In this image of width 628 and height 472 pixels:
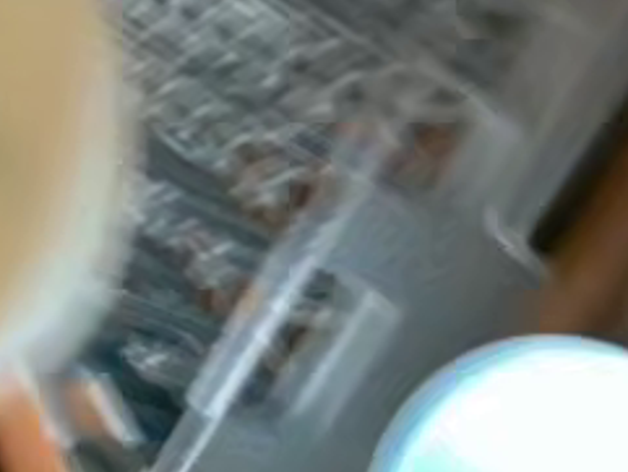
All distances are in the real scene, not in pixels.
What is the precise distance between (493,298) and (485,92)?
2.99 inches

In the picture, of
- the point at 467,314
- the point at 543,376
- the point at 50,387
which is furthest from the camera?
the point at 50,387

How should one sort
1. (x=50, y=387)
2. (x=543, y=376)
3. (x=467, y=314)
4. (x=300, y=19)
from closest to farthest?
1. (x=543, y=376)
2. (x=467, y=314)
3. (x=50, y=387)
4. (x=300, y=19)

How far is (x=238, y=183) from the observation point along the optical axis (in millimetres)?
471

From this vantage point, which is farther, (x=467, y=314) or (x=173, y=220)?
(x=173, y=220)

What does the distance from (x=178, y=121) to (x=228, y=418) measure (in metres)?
0.28

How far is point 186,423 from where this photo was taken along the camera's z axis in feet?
0.97

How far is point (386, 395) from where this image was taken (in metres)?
0.32

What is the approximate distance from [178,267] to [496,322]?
21.2 centimetres

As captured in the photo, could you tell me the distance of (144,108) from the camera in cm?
56.9

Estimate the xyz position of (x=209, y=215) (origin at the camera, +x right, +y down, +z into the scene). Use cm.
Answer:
(-5.9, -1.2, 47.8)

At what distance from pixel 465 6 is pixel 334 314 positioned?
10.5 centimetres

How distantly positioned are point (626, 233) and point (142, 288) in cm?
27.6

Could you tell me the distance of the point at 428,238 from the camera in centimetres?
29.7

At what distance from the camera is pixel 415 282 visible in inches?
11.91

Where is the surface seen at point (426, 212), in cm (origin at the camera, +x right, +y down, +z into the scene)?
(3.5, -0.8, 29.3)

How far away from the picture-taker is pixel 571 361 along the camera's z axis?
0.861 ft

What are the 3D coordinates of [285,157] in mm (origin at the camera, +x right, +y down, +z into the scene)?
(-17, -41, 449)

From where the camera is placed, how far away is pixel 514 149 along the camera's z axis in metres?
0.30

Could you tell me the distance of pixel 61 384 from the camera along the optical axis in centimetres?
39.9

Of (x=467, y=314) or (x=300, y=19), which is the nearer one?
(x=467, y=314)
